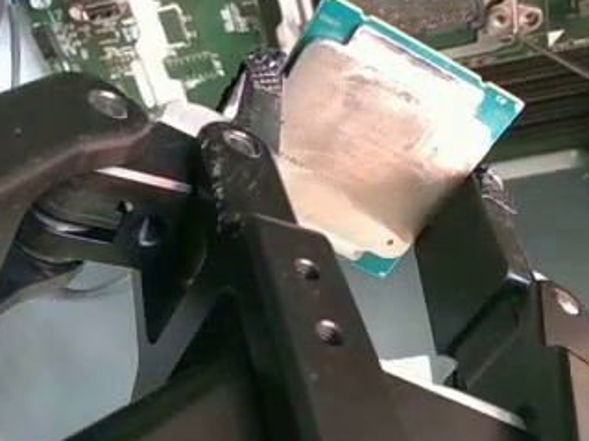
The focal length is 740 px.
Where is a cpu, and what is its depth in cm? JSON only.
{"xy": [379, 148], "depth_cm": 14.5}
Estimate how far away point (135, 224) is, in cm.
10.6
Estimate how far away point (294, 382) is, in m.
0.070
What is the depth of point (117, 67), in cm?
29.5
